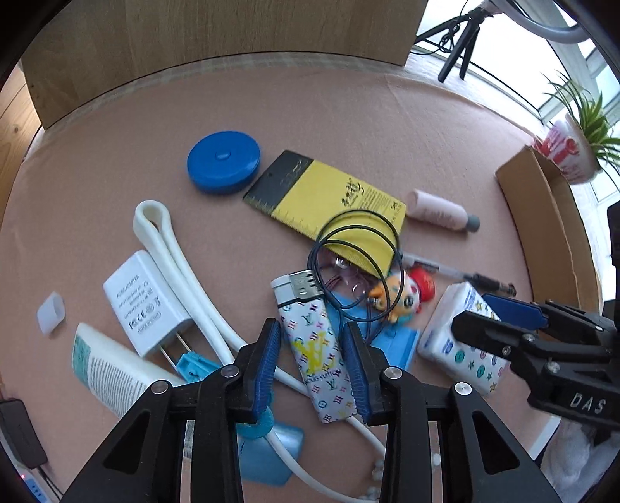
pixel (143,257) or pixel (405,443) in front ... pixel (405,443)
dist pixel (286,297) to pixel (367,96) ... 8.2 inches
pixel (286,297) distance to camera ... 4.4 inches
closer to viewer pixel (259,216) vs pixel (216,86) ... pixel (259,216)
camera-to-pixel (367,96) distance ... 7.5 inches
